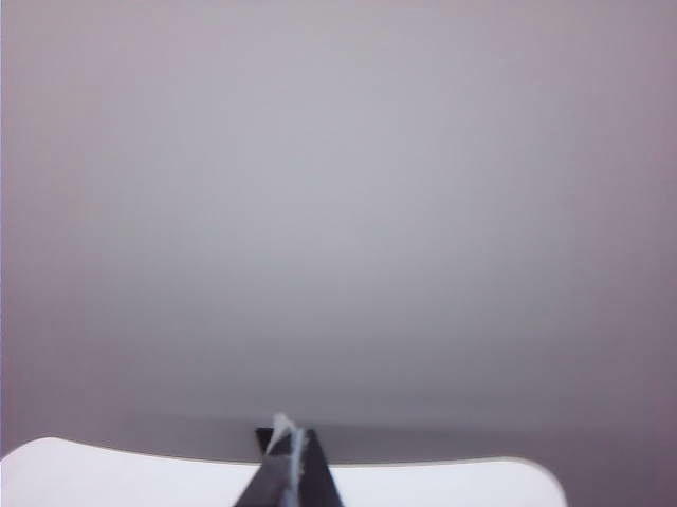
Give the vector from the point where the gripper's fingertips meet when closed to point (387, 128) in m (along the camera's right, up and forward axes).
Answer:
(0.075, 0.227, 0.643)

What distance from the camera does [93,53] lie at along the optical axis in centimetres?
79.5

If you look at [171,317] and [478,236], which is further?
[171,317]

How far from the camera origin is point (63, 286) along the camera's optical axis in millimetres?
1022

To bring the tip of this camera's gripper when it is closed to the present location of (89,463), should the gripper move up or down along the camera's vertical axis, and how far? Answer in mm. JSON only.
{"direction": "down", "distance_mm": 248}

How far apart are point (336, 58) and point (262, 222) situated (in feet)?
0.992

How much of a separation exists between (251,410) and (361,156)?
2.012 feet

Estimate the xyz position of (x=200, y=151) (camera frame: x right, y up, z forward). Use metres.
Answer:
(-0.247, 0.172, 0.825)

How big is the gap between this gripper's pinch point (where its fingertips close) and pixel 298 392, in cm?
93.7

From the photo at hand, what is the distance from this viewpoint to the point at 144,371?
1.069m

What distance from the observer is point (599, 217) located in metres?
0.718

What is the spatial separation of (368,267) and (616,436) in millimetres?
535

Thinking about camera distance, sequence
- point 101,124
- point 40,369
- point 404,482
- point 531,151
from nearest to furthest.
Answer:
point 404,482
point 531,151
point 101,124
point 40,369

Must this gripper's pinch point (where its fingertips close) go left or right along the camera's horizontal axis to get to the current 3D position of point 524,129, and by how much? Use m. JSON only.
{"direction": "right", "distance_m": 0.267}

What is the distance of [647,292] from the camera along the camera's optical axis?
743 mm

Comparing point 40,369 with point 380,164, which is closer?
point 380,164

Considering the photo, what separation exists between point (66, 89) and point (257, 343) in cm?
57.2

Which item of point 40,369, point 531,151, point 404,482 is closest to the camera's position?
point 404,482

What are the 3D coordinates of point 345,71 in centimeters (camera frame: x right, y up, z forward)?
(0.1, 27.0, 72.0)

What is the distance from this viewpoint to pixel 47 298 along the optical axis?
104.6 cm

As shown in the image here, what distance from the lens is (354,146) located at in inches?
29.97

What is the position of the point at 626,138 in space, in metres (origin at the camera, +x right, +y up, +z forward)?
(0.390, 0.157, 0.669)

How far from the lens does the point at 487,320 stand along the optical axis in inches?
32.56

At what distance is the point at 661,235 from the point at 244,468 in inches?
26.17

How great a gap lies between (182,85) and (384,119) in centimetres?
33.5

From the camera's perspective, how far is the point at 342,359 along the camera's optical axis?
93.4cm

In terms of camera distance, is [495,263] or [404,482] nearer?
[404,482]
